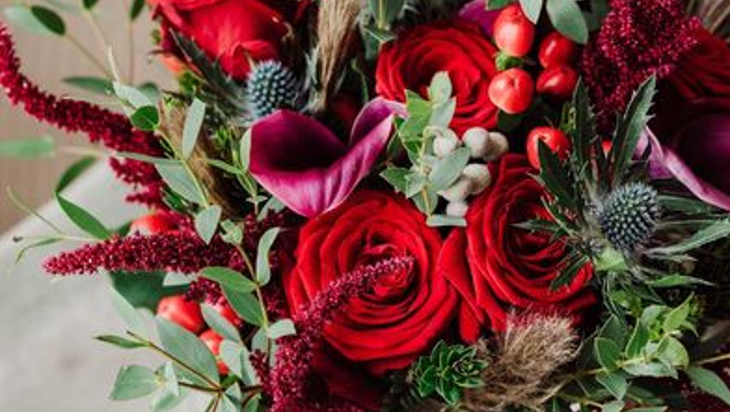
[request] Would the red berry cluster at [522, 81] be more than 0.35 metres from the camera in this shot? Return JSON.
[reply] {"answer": true}
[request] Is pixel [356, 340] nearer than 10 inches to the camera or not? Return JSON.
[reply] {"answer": false}
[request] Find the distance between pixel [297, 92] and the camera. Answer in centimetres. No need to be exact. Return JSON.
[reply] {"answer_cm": 65}
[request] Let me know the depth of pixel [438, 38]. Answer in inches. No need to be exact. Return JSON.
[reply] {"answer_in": 25}
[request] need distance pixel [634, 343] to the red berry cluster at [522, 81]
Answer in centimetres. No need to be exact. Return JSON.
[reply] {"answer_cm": 10}
